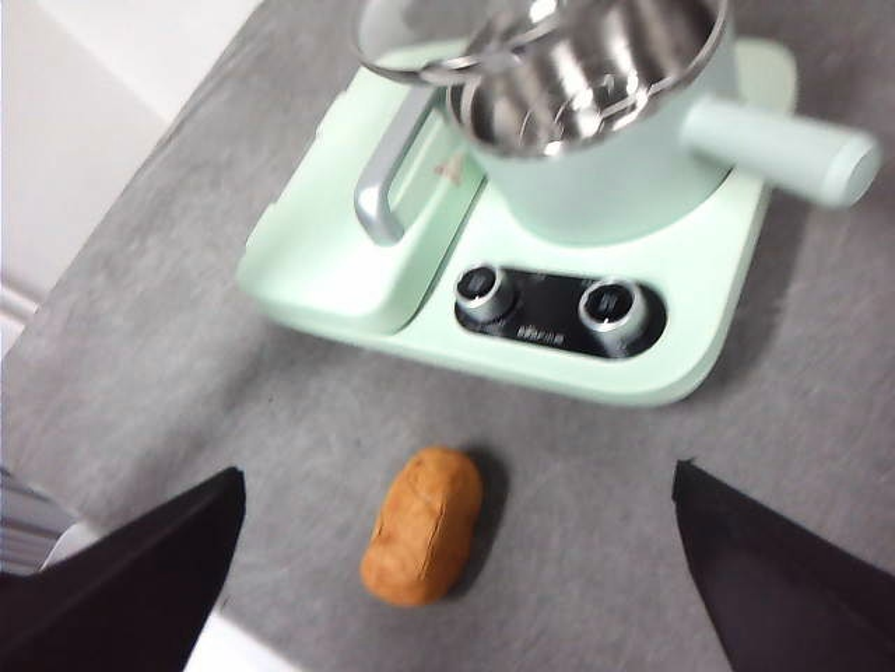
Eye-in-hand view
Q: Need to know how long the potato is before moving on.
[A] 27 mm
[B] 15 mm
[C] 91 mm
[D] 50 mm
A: C
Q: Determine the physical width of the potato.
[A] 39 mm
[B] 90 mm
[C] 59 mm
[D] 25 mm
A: C
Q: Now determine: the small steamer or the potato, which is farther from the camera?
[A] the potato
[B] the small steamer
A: A
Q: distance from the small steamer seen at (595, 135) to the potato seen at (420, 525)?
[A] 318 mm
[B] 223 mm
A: B
